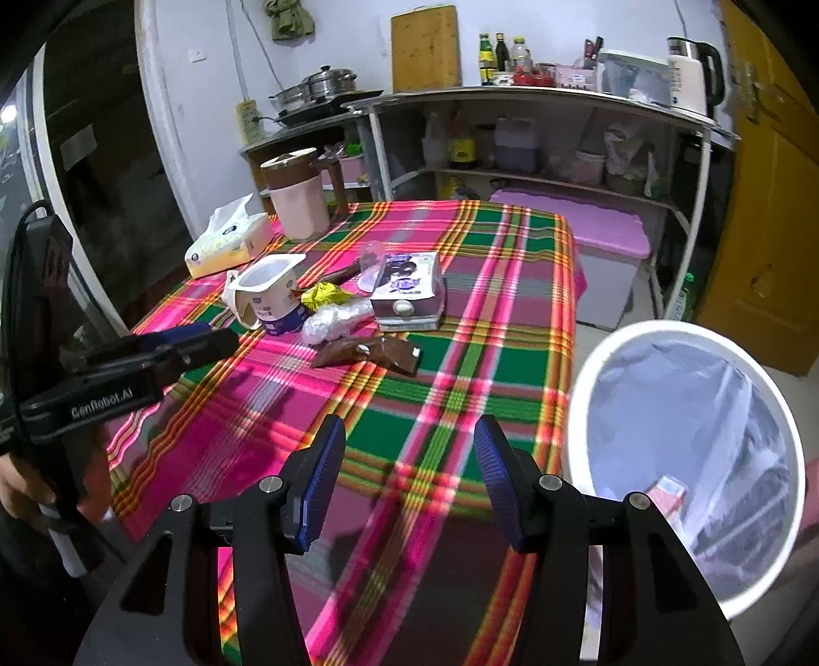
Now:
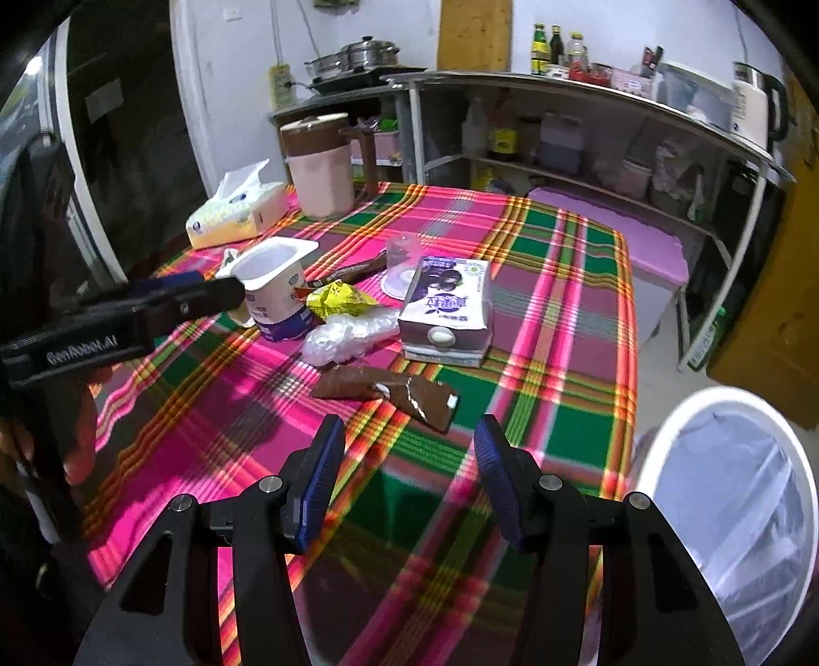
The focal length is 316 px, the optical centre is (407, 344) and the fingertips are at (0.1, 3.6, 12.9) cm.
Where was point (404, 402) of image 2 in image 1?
[381, 358]
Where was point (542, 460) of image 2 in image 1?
[491, 386]
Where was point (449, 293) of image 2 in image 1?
[407, 278]
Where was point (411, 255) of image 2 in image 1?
[379, 259]
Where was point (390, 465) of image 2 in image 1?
[375, 403]
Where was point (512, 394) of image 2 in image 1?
[463, 344]
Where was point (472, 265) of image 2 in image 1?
[424, 256]
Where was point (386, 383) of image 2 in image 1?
[366, 344]
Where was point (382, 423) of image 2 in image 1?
[367, 377]
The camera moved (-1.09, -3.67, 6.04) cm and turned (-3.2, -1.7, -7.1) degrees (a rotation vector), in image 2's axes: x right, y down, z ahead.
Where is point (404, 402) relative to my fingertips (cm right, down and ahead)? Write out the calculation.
Match in image 1: (381, 358)
Lens distortion: small
With the camera's turn undone = (381, 358) rotated by (3.2, 1.7, 7.1) degrees = (390, 338)
Disparity in y = 338 - 402 = -64 px
Pixels from centre = 338 - 344 = -6 px
Depth = (focal length * move down - pixels from centre * move ahead) / disparity = (316 * (-3.67) - (-6) * 6.04) / (-64) = (-1159.72 - (-36.24)) / (-64) = -1123.48 / (-64) = 17.6 cm
Right of the camera = (x - centre x) * depth / focal length = (404 - 407) * 17.6 / 316 = -0.2 cm
Down from the camera = (y - centre y) * depth / focal length = (402 - 344) * 17.6 / 316 = 3.2 cm
From the fingertips = (right, down, depth) - fingertips = (-0.2, 3.2, 17.6) - (0.1, 3.6, 12.9) = (-0.3, -0.4, 4.7) cm
Would the fingertips close on that exact spot? no
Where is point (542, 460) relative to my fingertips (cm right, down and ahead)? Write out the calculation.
Match in image 1: (491, 386)
Lens distortion: too large to triangulate
Estimated depth: about 14.6 cm
Right of the camera: about 7.0 cm
Down from the camera: about 6.0 cm
From the fingertips = (right, down, depth) - fingertips = (7.0, 6.0, 14.6) - (0.1, 3.6, 12.9) = (6.9, 2.4, 1.7) cm
Would the fingertips close on that exact spot? no
